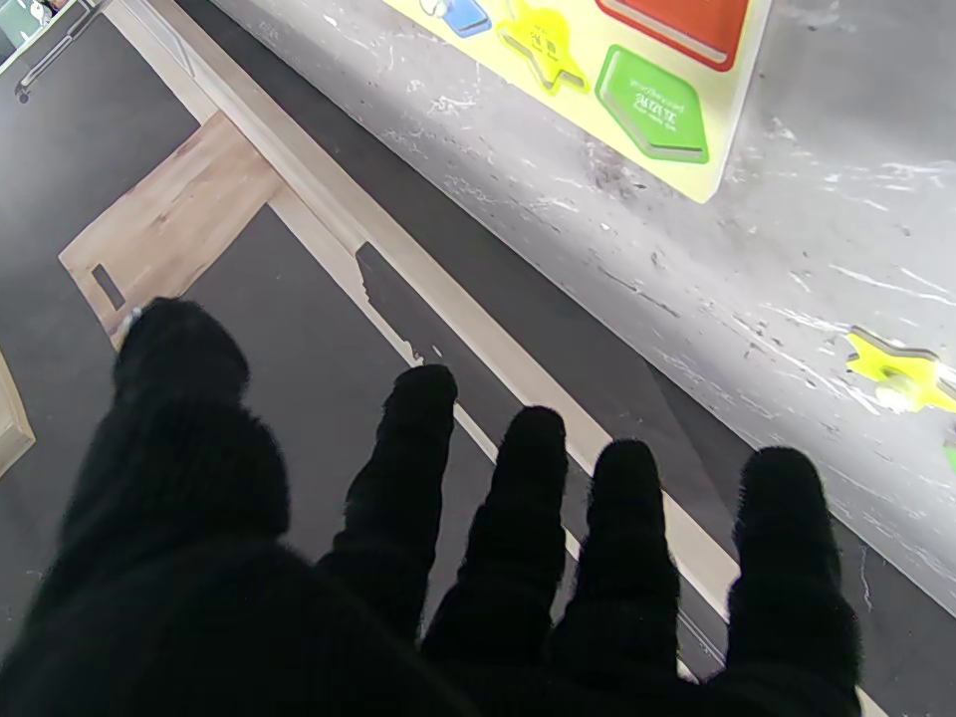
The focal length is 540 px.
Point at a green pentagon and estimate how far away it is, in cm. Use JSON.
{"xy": [653, 104], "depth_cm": 18.0}
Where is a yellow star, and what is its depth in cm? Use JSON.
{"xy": [900, 369], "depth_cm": 18.9}
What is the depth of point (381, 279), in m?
0.519
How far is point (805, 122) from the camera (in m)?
0.142
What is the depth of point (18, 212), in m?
0.665
